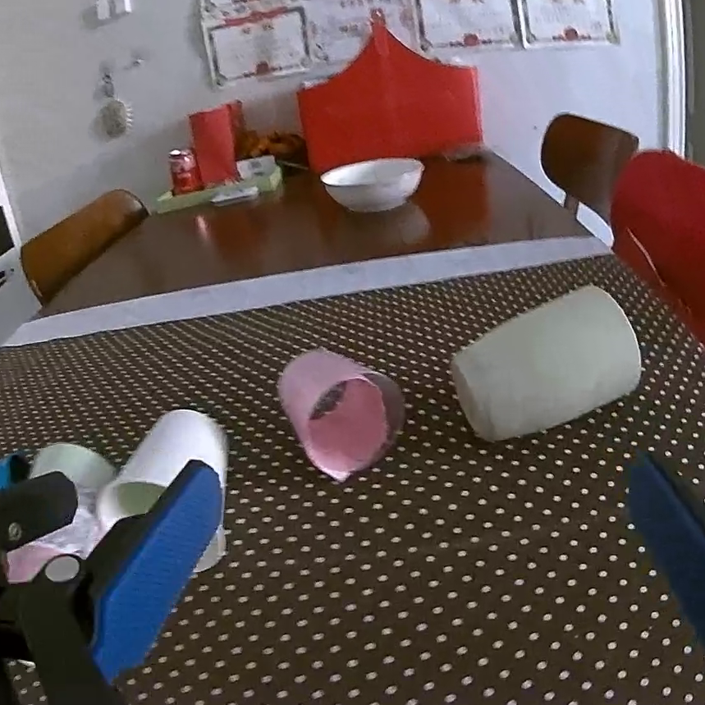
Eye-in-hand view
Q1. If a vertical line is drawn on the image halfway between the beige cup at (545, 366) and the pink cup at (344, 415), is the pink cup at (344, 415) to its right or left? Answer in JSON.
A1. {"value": "left"}

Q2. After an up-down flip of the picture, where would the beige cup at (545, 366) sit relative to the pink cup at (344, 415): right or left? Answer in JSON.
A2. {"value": "right"}

